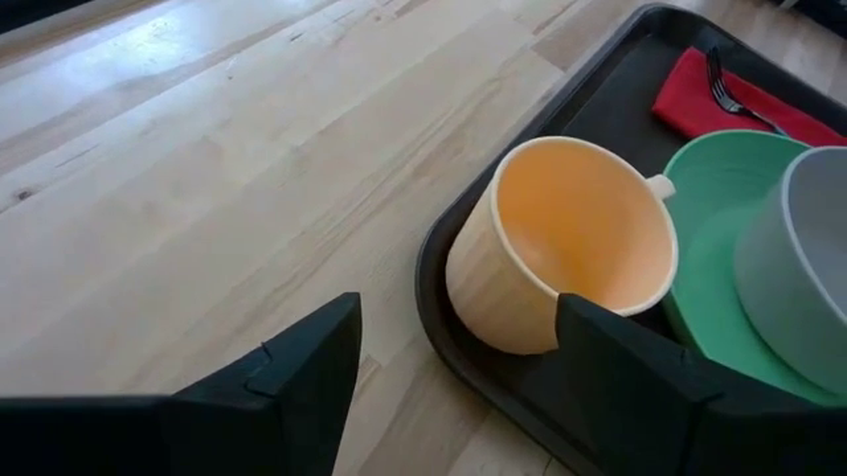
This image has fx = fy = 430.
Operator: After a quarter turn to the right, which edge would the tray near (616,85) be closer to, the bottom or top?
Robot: bottom
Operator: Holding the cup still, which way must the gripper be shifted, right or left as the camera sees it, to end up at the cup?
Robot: right
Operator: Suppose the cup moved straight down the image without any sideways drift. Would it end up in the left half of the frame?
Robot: no
